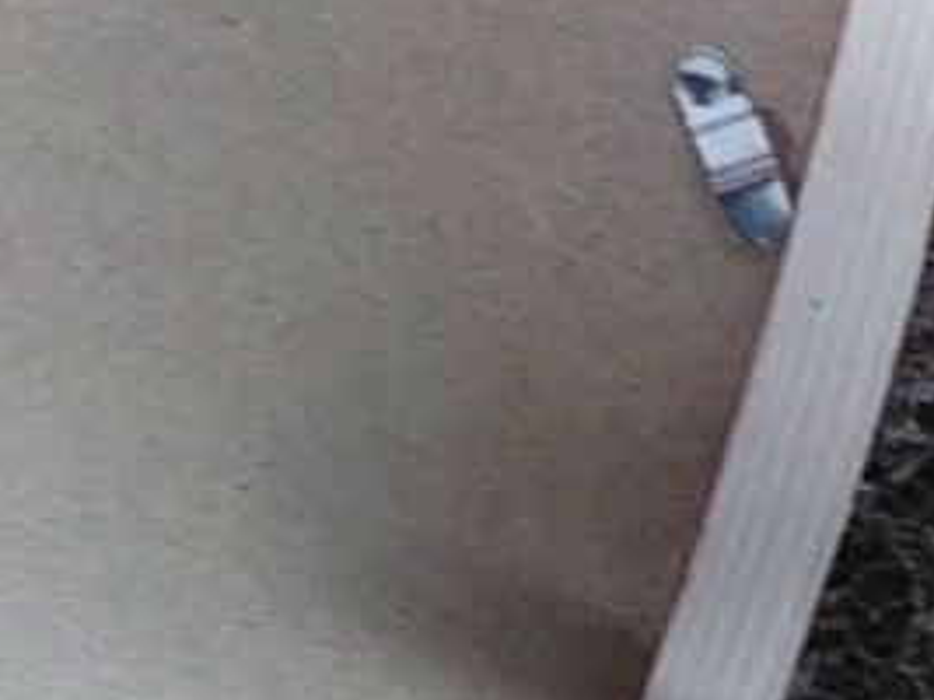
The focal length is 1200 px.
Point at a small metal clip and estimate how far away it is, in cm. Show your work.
Location: (729, 134)
Edges: (689, 51), (780, 244)
Size in pixels = √((780 - 689)² + (244 - 51)²) = 213 px
True size ≈ 2.5 cm
Distance from the camera = focal length · true size / size in pixels = 1200 · 2.5 / 213 = 14.1 cm
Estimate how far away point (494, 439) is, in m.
0.140
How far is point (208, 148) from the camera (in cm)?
14.9
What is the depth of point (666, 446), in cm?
13.4
